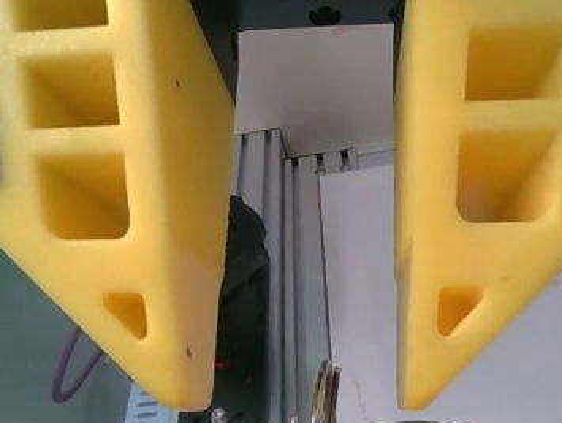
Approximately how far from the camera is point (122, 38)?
0.07 meters

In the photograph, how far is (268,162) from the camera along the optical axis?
2.419 feet

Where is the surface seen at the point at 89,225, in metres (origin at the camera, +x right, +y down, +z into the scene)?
(-0.025, 0.002, 0.083)

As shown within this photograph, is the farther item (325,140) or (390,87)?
(325,140)

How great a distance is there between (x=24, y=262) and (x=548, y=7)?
0.216 ft

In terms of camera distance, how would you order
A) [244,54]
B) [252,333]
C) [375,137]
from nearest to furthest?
[252,333] < [244,54] < [375,137]

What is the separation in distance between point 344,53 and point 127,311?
66.9 cm

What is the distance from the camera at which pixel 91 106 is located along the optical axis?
8.1 cm

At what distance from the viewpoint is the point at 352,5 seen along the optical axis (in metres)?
0.12

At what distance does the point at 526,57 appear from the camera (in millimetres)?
71

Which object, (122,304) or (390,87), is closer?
(122,304)

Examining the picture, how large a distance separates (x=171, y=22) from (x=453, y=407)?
1.408ft

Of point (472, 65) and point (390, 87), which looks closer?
point (472, 65)

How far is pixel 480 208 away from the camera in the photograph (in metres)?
0.09

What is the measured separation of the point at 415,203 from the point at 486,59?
1.9cm

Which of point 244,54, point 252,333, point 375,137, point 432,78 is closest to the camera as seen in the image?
point 432,78

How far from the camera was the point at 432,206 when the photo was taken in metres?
0.07

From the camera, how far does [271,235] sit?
636mm

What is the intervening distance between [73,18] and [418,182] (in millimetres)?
48

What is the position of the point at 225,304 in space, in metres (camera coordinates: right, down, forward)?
(-0.043, 0.074, 0.488)

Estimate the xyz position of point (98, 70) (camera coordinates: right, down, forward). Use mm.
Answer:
(-21, -16, 75)

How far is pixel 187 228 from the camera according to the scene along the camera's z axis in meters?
0.08

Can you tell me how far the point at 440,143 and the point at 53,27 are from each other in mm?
49
